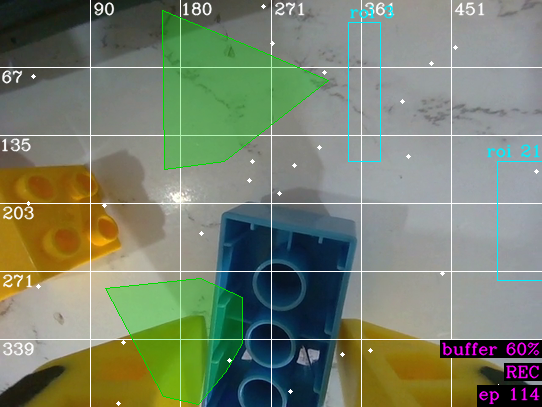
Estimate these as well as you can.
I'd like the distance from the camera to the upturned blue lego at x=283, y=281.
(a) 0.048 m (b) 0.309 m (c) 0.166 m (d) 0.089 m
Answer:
(d) 0.089 m
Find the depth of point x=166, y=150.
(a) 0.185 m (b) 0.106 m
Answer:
(b) 0.106 m
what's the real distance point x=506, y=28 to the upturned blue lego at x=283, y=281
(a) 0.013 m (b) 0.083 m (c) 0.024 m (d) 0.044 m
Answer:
(b) 0.083 m
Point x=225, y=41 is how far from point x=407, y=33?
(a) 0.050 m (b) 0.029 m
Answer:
(a) 0.050 m
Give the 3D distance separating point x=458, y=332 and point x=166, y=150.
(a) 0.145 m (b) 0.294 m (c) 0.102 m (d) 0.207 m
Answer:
(c) 0.102 m
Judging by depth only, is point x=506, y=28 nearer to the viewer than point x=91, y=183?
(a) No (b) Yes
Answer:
(b) Yes
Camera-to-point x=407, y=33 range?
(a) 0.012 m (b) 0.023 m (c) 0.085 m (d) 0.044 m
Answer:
(c) 0.085 m
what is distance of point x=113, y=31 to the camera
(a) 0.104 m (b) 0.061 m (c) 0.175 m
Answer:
(a) 0.104 m
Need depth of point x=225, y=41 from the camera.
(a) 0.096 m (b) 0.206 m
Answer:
(a) 0.096 m
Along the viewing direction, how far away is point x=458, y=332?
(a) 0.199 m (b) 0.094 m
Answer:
(b) 0.094 m
